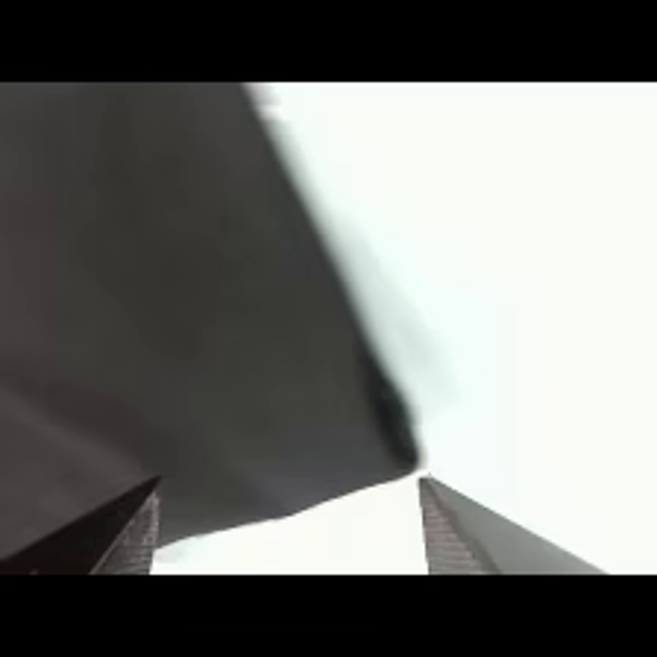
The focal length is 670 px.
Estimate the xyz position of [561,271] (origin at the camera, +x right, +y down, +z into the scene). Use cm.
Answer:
(7.3, -2.5, 17.8)

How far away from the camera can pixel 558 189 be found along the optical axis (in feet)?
0.564

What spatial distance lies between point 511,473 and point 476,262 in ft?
0.216

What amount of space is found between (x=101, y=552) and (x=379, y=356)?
0.108 m

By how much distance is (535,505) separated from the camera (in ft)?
0.673

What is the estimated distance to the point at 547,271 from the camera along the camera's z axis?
180 mm

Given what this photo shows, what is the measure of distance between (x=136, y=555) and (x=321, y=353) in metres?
0.091

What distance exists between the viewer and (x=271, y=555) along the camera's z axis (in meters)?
0.276

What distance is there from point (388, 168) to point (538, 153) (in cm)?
4.1

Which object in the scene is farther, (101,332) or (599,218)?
(101,332)

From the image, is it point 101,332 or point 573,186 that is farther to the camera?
point 101,332

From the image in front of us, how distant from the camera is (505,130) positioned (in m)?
0.174

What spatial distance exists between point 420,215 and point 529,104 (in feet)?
0.130

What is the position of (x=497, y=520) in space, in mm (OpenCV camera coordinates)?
(50, 37, 160)

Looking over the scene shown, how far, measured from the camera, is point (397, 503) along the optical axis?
23.2 centimetres

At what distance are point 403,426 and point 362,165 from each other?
0.274ft

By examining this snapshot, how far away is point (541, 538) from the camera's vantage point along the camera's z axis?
150 mm

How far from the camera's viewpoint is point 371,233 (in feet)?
0.664

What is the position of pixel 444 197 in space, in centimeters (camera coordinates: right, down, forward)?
(4.5, -4.7, 18.8)

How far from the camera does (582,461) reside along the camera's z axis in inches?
7.57
